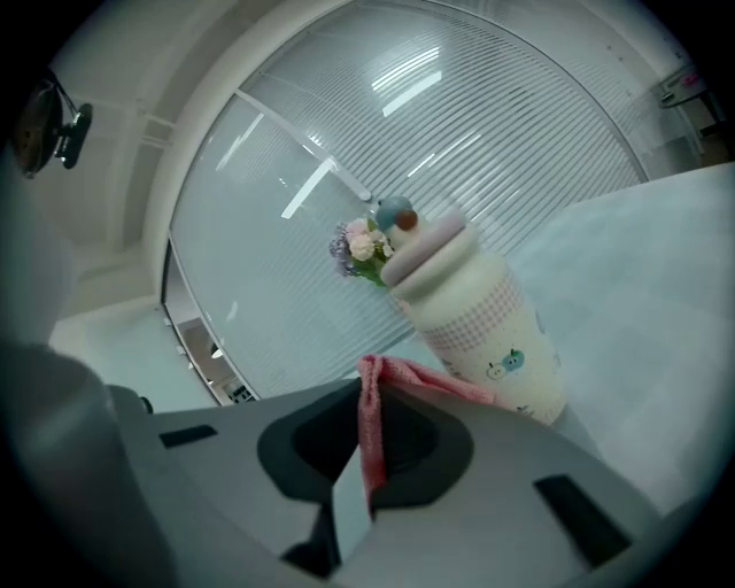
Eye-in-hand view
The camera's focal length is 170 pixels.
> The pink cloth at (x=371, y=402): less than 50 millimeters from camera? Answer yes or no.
no
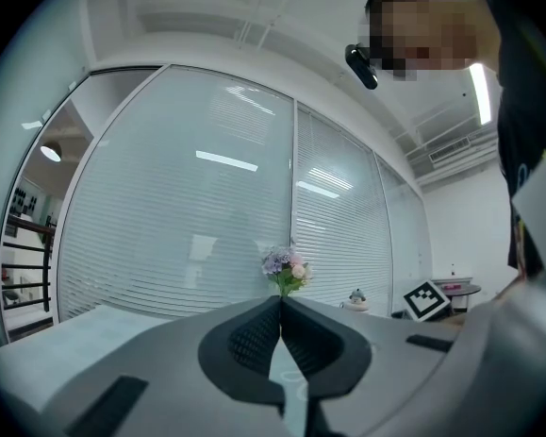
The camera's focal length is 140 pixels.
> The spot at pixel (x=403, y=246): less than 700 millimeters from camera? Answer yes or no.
no
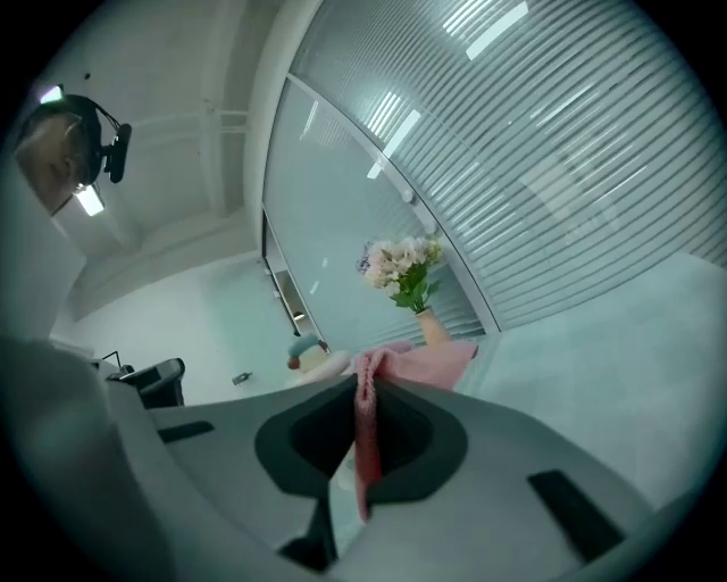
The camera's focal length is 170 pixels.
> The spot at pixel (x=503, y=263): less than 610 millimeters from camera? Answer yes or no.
yes
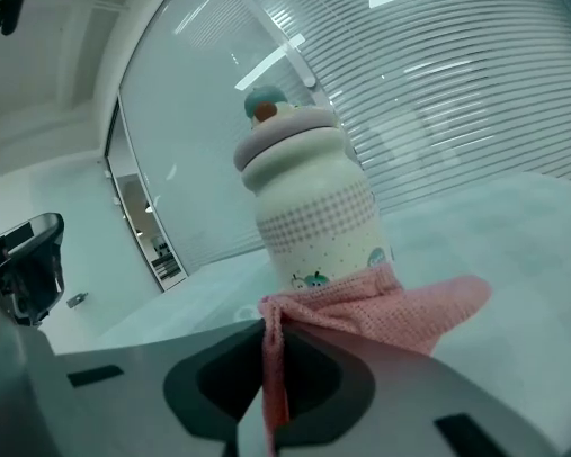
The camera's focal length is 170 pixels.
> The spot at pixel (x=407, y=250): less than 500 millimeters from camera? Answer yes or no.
yes
